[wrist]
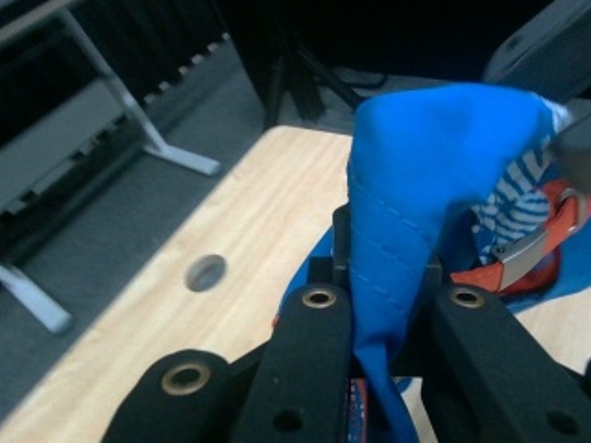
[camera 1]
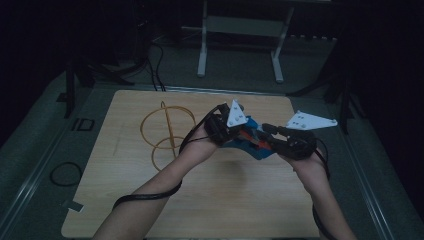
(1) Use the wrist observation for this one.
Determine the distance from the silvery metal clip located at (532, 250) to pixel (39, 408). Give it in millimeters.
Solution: 478 millimetres
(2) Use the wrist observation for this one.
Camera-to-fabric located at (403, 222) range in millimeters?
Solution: 71 millimetres
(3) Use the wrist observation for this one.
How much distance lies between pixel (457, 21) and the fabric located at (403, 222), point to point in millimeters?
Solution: 1350 millimetres
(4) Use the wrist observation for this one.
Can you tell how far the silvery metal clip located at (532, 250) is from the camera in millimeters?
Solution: 105 millimetres
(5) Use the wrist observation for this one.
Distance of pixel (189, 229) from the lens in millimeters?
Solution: 520 millimetres
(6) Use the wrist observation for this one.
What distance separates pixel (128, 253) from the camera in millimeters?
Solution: 1498 millimetres
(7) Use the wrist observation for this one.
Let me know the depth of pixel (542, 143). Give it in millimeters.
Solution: 79 millimetres
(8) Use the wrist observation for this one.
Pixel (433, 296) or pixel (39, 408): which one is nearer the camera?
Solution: pixel (433, 296)
